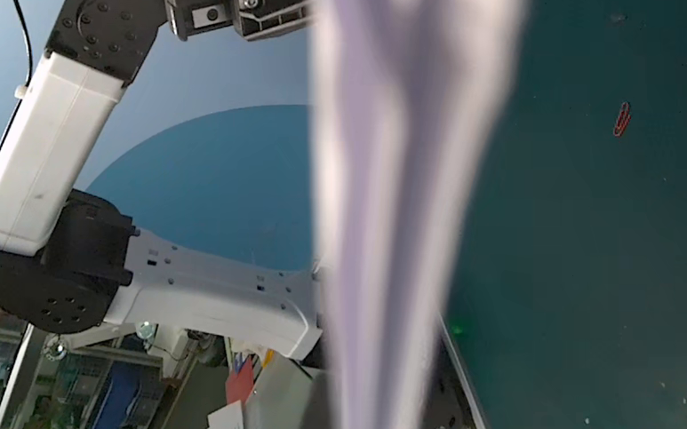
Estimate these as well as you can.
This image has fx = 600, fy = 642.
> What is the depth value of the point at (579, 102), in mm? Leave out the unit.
568
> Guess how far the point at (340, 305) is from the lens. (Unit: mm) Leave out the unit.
106
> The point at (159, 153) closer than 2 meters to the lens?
yes
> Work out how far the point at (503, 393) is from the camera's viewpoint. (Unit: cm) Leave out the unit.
59.8
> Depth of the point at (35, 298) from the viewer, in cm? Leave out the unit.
50.1
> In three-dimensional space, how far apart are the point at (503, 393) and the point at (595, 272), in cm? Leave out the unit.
14.4
